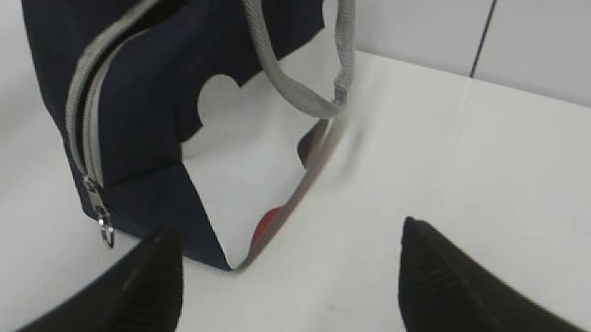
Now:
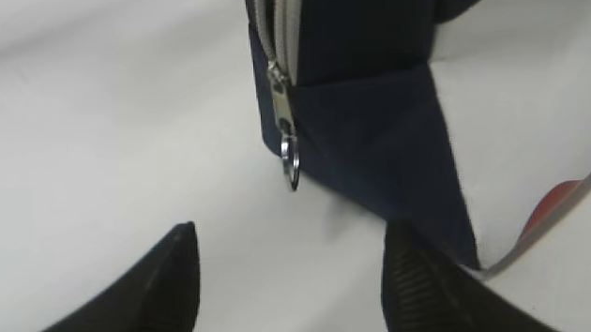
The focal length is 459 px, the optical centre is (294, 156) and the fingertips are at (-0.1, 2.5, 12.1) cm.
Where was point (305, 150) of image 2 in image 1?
[116, 218]
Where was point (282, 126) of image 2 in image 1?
[98, 210]
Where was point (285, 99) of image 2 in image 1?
[98, 195]
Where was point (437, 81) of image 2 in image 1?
[188, 170]
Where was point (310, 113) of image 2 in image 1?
[115, 200]
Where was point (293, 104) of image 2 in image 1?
[103, 196]
